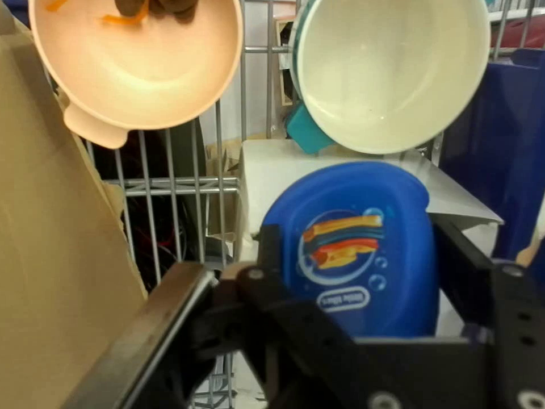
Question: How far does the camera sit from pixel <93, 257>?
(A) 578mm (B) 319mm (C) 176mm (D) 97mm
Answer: B

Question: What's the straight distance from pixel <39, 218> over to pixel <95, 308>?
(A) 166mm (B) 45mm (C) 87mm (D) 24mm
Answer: C

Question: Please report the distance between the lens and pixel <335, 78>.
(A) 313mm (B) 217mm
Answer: A

